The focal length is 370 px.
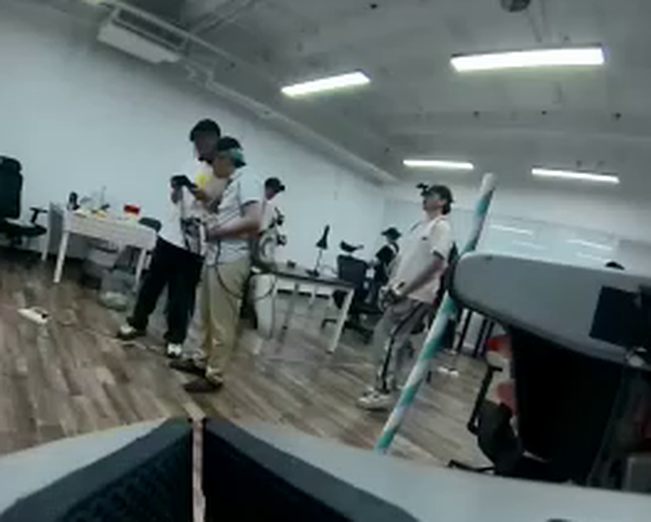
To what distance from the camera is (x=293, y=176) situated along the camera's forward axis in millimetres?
6050

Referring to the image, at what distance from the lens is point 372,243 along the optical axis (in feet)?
24.76

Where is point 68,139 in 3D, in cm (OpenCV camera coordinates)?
(-293.8, -145.6, 351.6)

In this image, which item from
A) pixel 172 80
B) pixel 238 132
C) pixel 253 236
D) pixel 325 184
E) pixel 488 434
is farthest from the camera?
pixel 325 184

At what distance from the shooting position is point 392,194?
667.9cm

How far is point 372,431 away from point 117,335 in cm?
188.9

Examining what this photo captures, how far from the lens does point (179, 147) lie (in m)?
4.58

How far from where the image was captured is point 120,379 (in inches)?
73.82

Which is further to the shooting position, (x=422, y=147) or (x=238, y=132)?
(x=422, y=147)

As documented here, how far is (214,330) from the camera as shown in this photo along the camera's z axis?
7.049 feet

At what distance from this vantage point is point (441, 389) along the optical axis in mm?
3800

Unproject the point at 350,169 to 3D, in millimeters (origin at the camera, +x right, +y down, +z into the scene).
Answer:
(485, -1646, 6862)

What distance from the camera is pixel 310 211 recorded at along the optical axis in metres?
6.47

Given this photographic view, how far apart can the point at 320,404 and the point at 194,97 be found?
163.86 inches

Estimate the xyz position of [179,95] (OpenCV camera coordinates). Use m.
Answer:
(-1.843, -2.249, 4.430)

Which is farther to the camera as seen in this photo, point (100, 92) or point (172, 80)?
point (172, 80)

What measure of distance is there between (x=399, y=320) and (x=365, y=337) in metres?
2.13

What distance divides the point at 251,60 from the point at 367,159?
2759 millimetres

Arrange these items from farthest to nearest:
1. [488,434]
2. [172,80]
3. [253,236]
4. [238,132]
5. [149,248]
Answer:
1. [238,132]
2. [172,80]
3. [149,248]
4. [253,236]
5. [488,434]

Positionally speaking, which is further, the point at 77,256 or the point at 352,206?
the point at 352,206

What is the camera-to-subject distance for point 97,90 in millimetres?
3638

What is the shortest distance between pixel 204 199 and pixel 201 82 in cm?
310.8

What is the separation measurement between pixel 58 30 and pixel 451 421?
566.0cm
